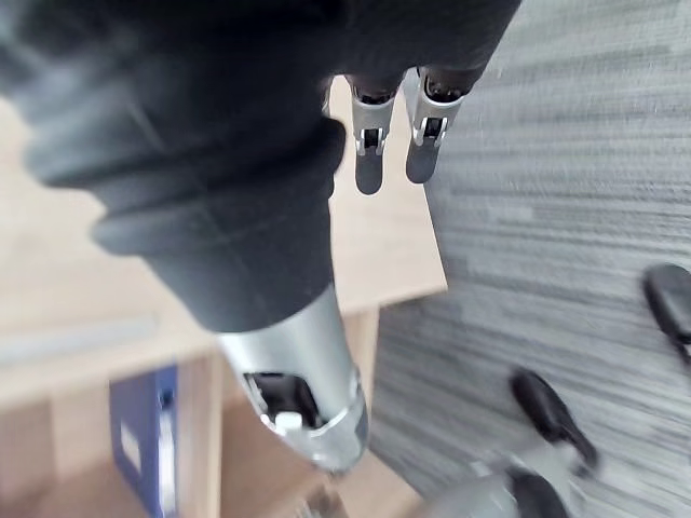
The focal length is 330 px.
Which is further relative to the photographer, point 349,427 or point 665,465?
point 665,465

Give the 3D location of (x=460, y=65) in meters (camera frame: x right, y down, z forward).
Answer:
(0.028, -0.046, 0.073)

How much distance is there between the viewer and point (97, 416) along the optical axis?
699 millimetres

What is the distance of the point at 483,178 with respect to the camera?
663mm

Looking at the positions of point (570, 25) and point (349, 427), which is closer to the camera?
point (349, 427)

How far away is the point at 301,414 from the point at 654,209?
67.1cm

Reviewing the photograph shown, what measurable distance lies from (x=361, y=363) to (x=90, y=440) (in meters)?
0.628

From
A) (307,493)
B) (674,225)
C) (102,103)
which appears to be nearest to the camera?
(102,103)

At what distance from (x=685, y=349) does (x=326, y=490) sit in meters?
0.703

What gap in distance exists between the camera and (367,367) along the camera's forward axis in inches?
34.10

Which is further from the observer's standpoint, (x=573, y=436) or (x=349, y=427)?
(x=573, y=436)

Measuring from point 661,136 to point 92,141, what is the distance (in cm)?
71.7

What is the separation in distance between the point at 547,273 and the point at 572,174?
0.179 metres

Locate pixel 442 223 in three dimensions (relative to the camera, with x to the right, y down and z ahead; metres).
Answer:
(0.237, -0.105, 0.730)

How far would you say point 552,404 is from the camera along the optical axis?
61.6cm

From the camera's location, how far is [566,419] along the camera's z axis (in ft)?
1.991

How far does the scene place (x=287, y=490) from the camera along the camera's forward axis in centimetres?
69.6

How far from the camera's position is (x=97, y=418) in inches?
27.56

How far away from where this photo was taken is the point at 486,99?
25.19 inches

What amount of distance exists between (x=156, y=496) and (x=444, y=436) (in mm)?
629

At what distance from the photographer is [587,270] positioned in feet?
1.880

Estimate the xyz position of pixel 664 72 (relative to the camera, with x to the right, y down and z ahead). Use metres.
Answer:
(0.494, -0.297, 0.476)

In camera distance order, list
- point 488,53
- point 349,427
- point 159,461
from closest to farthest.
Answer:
point 488,53 < point 349,427 < point 159,461
